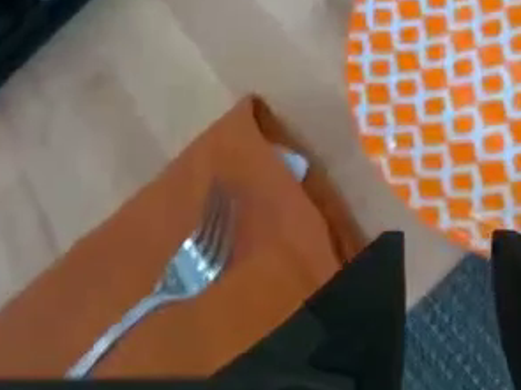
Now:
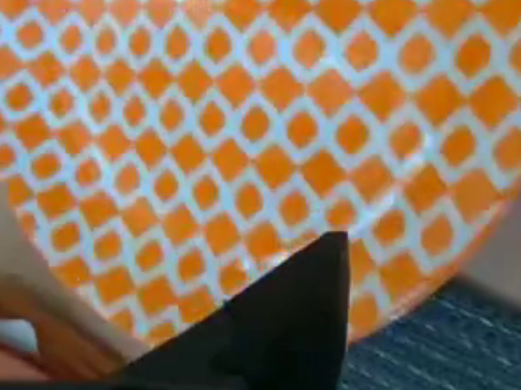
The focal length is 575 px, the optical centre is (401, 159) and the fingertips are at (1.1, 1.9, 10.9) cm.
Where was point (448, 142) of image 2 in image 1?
out of view
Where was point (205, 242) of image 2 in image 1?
[478, 172]
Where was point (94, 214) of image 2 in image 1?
[400, 116]
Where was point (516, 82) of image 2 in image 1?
out of view
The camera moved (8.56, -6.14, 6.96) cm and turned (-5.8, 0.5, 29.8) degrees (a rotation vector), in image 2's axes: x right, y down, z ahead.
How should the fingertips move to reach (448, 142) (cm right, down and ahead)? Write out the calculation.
In image 1: out of view, so can't triangulate
Estimated depth ≈ 14.5 cm
Right of the camera = (x − centre x) × depth / focal length = (448 − 401) × 14.5 / 575 = 1.2 cm
Down from the camera = (y − centre y) × depth / focal length = (142 − 159) × 14.5 / 575 = -0.4 cm
Offset = (right, down, depth) − fingertips = (1.2, -0.4, 14.5) − (1.1, 1.9, 10.9) = (0.1, -2.3, 3.6) cm
Between the fingers? no
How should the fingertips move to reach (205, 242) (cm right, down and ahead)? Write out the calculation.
In image 1: (478, 172)
Lens distortion: small
With the camera's turn undone = (478, 172) rotated by (5.8, -0.5, -29.8) degrees = (455, 77)
Shift in x = 455 − 205 = 250 px
Pixels from centre = 455 − 401 = 54 px
Depth = (focal length × move right − pixels from centre × move ahead) / shift = (575 × 8.56 − 54 × 6.96) / 250 = (4922 − 375.84) / 250 = 4546.16 / 250 = 18.2 cm
Right of the camera = (x − centre x) × depth / focal length = (205 − 401) × 18.2 / 575 = -6.2 cm
Down from the camera = (y − centre y) × depth / focal length = (242 − 159) × 18.2 / 575 = 2.6 cm
Offset = (right, down, depth) − fingertips = (-6.2, 2.6, 18.2) − (1.1, 1.9, 10.9) = (-7.3, 0.7, 7.3) cm
Between the fingers? no
